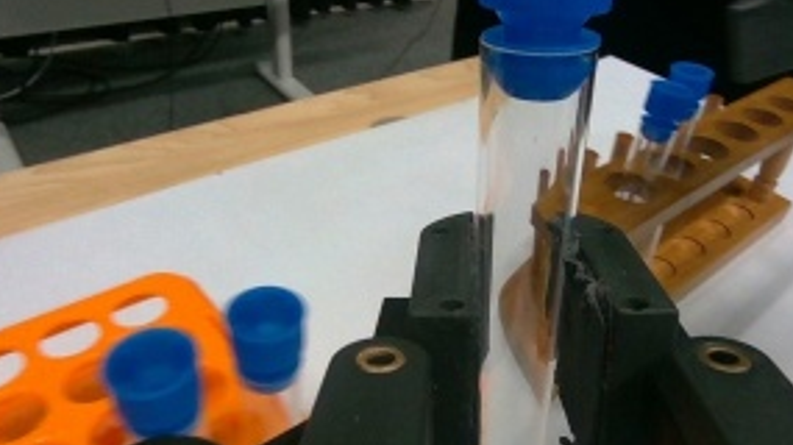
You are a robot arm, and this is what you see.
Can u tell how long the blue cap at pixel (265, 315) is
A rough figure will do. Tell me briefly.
I'd guess 0.02 metres.

